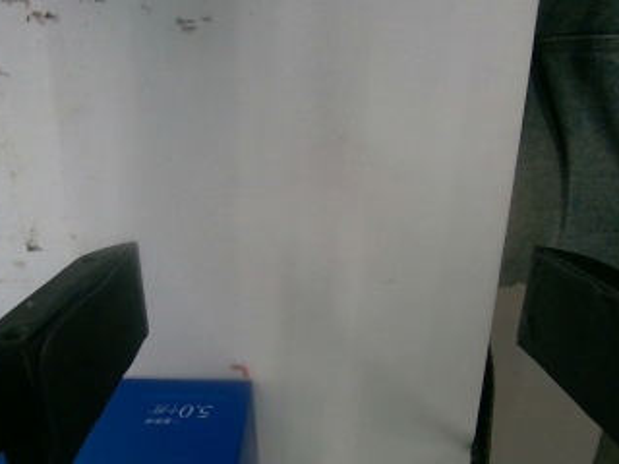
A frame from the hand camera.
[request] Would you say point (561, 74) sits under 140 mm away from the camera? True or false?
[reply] False
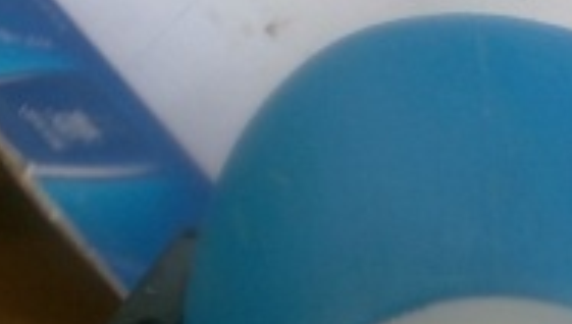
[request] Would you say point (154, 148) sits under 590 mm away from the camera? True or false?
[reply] True
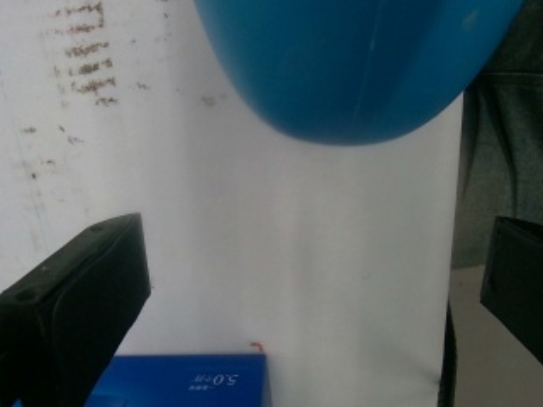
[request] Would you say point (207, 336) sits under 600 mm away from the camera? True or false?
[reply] True
